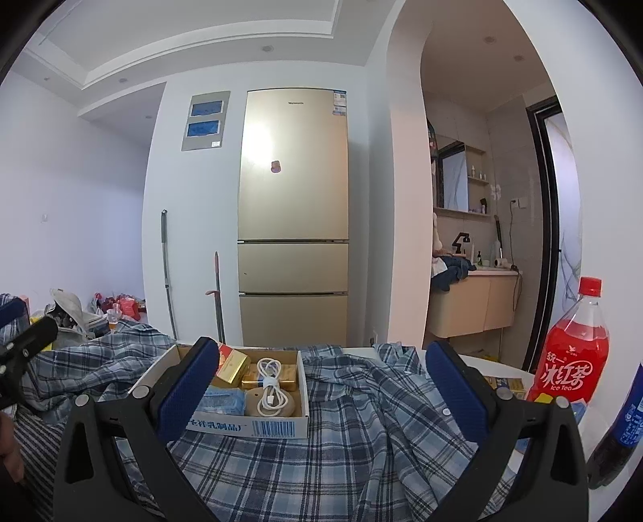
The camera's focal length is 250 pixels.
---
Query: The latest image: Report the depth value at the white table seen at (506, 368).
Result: approximately 0.38 m
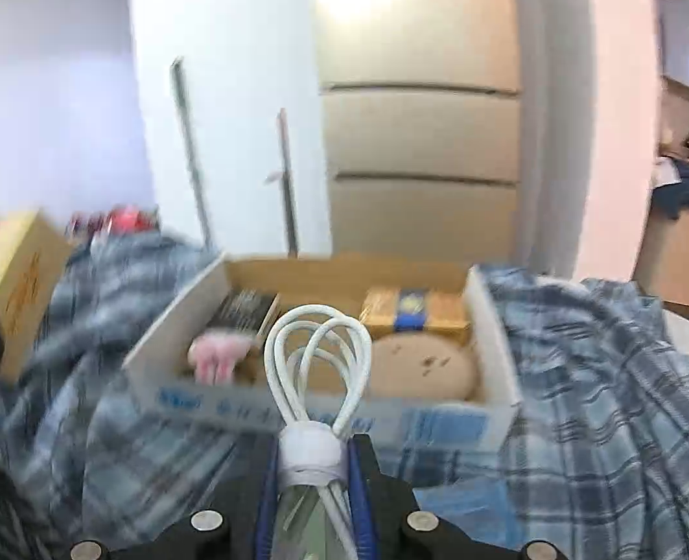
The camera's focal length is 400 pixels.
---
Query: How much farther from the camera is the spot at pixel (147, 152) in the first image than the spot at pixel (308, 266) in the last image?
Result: 2.46 m
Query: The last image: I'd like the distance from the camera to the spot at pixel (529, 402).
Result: approximately 0.25 m
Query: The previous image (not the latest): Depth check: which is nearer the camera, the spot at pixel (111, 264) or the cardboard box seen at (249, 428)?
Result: the cardboard box seen at (249, 428)
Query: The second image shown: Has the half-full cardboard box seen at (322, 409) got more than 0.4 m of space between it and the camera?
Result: no
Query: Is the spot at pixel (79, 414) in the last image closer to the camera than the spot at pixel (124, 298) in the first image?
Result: yes
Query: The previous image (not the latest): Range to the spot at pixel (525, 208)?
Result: approximately 1.41 m
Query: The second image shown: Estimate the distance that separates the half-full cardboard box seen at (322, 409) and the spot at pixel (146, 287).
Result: approximately 0.28 m
